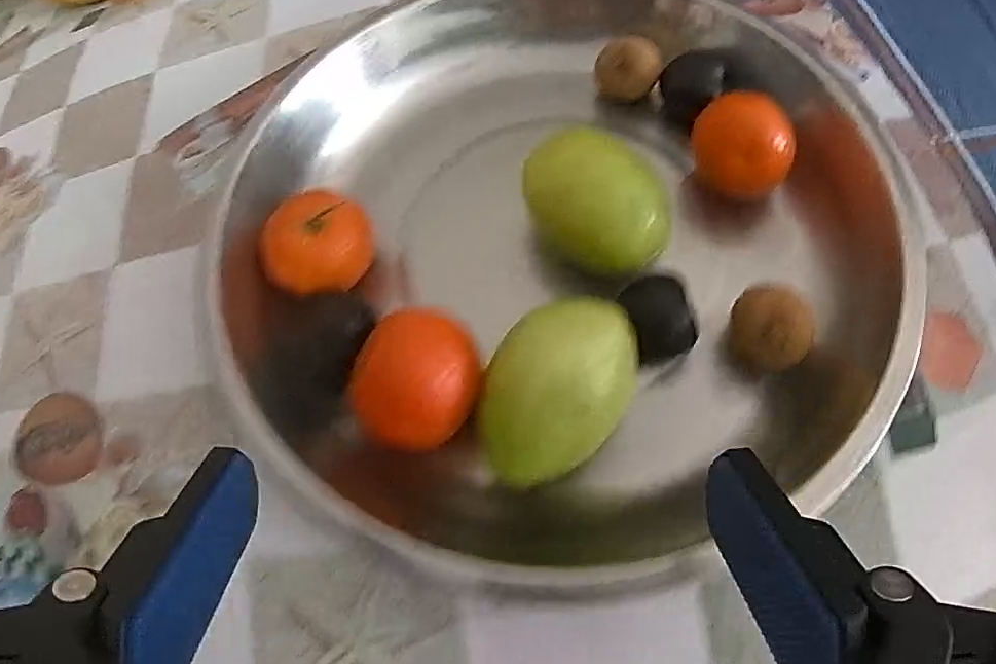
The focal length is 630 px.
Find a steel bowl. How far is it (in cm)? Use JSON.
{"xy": [426, 114], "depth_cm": 24.8}
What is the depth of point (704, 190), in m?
0.217
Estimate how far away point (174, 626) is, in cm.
7.1
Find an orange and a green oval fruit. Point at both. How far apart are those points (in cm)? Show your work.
Orange: pixel (414, 383), depth ≈ 16.2 cm
Green oval fruit: pixel (562, 374), depth ≈ 15.6 cm
Gap across the image ≈ 3.8 cm
Depth gap = 16.2 - 15.6 = 0.6 cm
Distance = sqrt(gap across the image^2 + depth gap^2) = sqrt(3.8^2 + 0.6^2) = 3.8 cm
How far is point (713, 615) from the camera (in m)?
0.151
